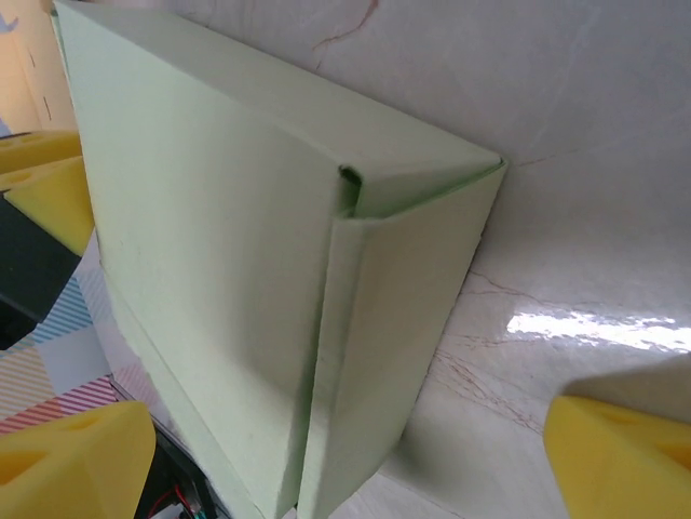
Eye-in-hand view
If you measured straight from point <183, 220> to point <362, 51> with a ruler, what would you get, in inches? Around 2 inches, point to point.
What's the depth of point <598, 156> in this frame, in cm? Roughly 7 centimeters.
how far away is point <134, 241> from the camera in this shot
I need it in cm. Approximately 14 centimeters.
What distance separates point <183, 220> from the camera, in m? Approximately 0.10 meters.
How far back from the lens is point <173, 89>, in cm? 9 centimeters or so.
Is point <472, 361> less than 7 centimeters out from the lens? no
